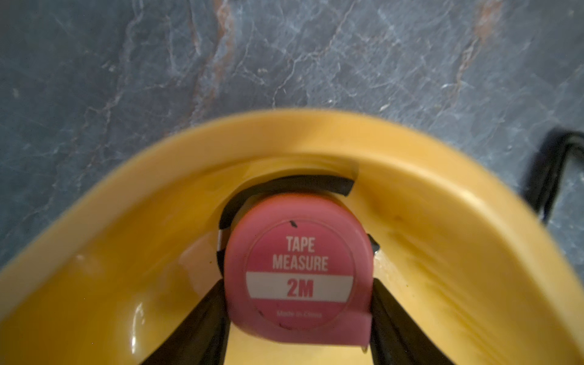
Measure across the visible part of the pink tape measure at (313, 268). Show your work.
True size ≈ 5.3 cm
Opposite edges: (224, 264), (372, 271)
Apparent size = √((372 − 224)² + (271 − 264)²) = 148 px
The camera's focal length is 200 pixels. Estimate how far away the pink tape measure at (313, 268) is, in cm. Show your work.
Distance from the camera = focal length × true size / apparent size = 200 × 5.3 / 148 = 7.2 cm
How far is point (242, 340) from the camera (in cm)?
10.2
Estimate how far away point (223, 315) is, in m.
0.076
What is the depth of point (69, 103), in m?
0.090
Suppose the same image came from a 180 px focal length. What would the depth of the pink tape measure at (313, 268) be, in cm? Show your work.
Distance from the camera = focal length × true size / apparent size = 180 × 5.3 / 148 = 6.4 cm
